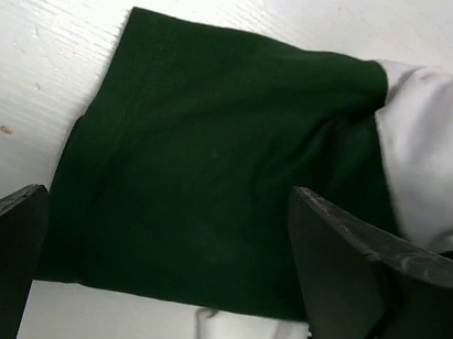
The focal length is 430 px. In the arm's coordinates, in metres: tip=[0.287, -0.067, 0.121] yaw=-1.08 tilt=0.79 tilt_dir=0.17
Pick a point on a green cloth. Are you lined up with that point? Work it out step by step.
Green cloth: at (207, 120)
Going straight down, the gripper lands at: (119, 151)
Gap right in the picture: about 0.053 m
Gap up in the picture: about 0.016 m
Picture right, in the arm's axes = (cos(yaw), sin(yaw)) = (cos(-1.08), sin(-1.08)) = (0.471, -0.882)
Picture up, in the arm's axes = (-sin(yaw), cos(yaw)) = (0.882, 0.471)
Move = gap right * picture right + gap up * picture up = 0.053 * (0.471, -0.882) + 0.016 * (0.882, 0.471) = (0.039, -0.039) m
Goal = tip + move = (0.287, -0.067) + (0.039, -0.039) = (0.326, -0.106) m
Length of the move = sqrt(0.039^2 + (-0.039)^2) = 0.055 m
Lined up (within 0.02 m)? 0.055 >= 0.02, so no
